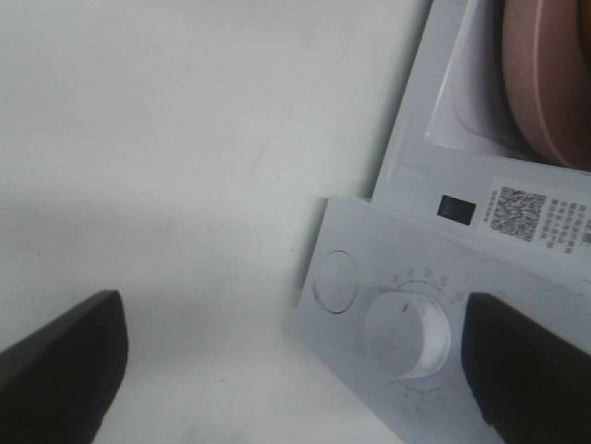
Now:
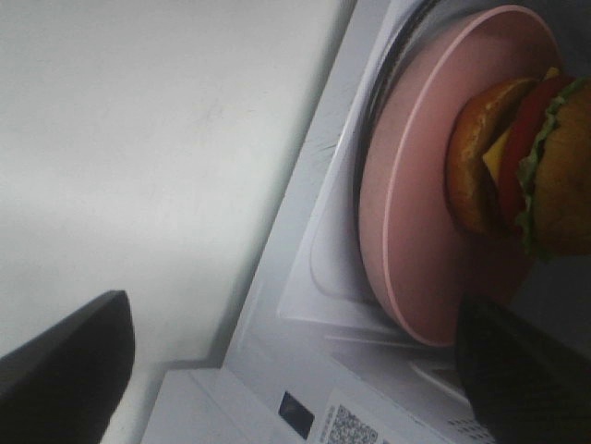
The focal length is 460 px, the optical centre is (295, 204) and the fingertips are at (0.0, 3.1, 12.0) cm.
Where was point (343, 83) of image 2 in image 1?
out of view
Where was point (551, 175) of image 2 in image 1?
out of view
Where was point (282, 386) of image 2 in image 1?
[438, 192]
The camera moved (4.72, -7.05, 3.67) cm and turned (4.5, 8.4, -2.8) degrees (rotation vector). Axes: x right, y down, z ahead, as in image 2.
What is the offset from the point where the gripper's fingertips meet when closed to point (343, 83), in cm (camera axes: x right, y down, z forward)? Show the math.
Match in image 1: out of view, so can't triangulate
Estimated depth ≈ 26.0 cm
Right of the camera = (x - centre x) × depth / focal length = (343 - 295) × 26.0 / 460 = 2.7 cm
Down from the camera = (y - centre y) × depth / focal length = (83 - 204) × 26.0 / 460 = -6.8 cm
Offset = (right, down, depth) - fingertips = (2.7, -6.8, 26.0) - (0.0, 3.1, 12.0) = (2.7, -9.9, 14.0) cm
Between the fingers? no
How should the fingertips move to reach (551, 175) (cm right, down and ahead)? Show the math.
Match in image 1: out of view, so can't triangulate
Estimated depth ≈ 24.3 cm
Right of the camera = (x - centre x) × depth / focal length = (551 - 295) × 24.3 / 460 = 13.5 cm
Down from the camera = (y - centre y) × depth / focal length = (175 - 204) × 24.3 / 460 = -1.5 cm
Offset = (right, down, depth) - fingertips = (13.5, -1.5, 24.3) - (0.0, 3.1, 12.0) = (13.5, -4.6, 12.3) cm
Between the fingers? no
